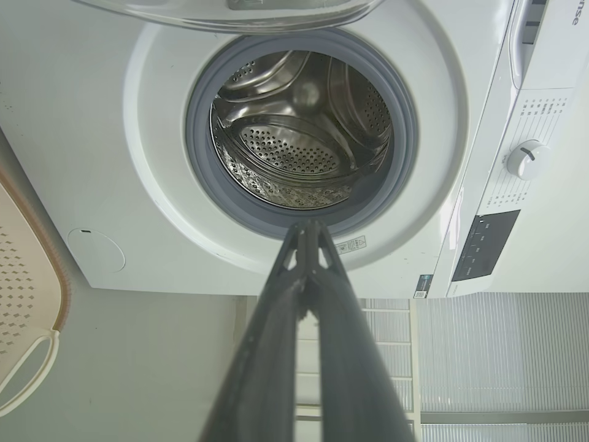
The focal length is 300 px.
1. How far does the spot at (226, 278) lie from the point of view of this shot?
603 millimetres
2. What's the depth of the spot at (135, 293) in this frame?
873 millimetres
3. how far is the spot at (181, 405) from the spot at (497, 165) in real life
1289 millimetres
4. Identify whichever of the spot at (497, 165) and the spot at (181, 371) lies farther from the camera.
the spot at (181, 371)
5. am i right that the spot at (472, 145) is further from camera than the spot at (181, 405)
Reply YES or NO.
NO
6. I'm checking: the spot at (378, 63) further than 200 millimetres from the camera? Reply YES or NO.
YES
